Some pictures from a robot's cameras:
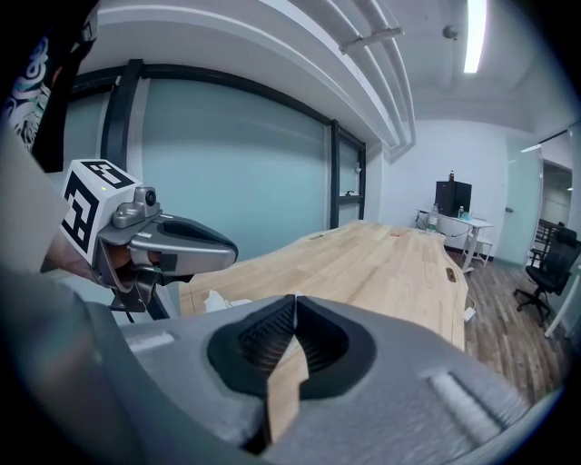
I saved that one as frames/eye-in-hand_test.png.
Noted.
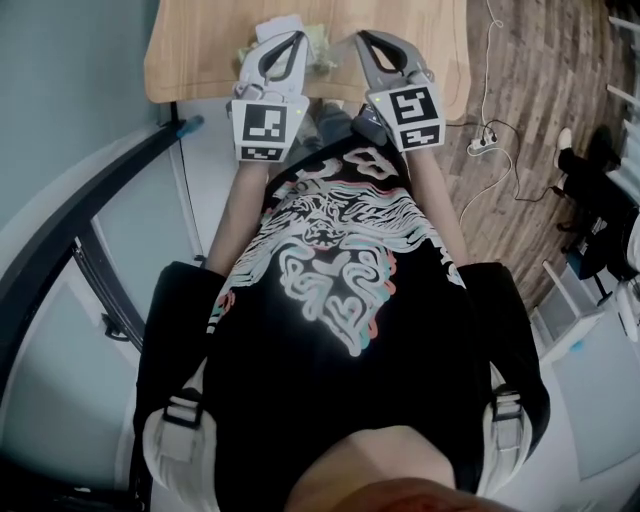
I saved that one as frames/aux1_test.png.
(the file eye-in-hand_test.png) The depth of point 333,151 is 129.6 cm.
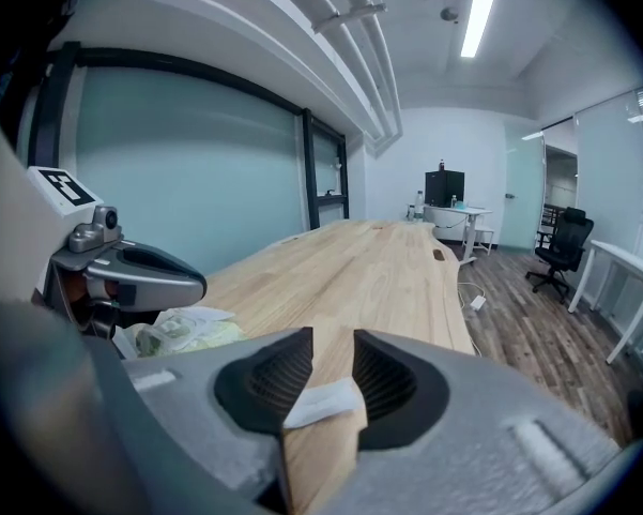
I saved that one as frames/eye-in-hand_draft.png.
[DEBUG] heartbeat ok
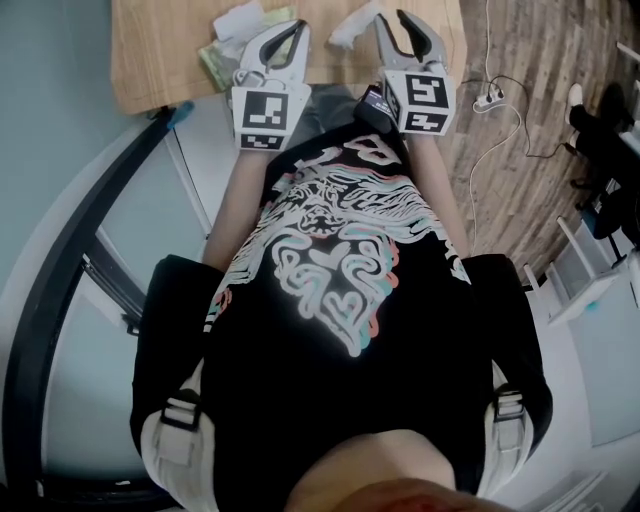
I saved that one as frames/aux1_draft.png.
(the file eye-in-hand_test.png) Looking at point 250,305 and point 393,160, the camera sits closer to point 250,305.
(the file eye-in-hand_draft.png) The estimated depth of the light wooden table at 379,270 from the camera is 44.7 cm.
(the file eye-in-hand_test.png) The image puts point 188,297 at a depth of 32.2 cm.
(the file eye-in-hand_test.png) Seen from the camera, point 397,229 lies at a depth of 90.2 cm.
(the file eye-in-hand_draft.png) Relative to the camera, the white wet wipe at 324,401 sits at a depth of 15.6 cm.
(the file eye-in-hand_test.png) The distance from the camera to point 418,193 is 206.9 cm.
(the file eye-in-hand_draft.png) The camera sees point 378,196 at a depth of 287.7 cm.
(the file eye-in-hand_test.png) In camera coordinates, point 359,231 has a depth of 89.7 cm.
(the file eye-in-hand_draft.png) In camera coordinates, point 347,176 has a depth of 208.5 cm.
